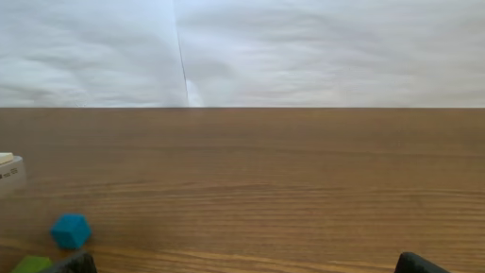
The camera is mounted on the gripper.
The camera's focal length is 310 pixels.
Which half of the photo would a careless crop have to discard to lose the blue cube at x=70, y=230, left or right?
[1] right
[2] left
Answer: [2]
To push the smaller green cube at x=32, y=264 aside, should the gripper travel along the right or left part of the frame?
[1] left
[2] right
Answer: [1]
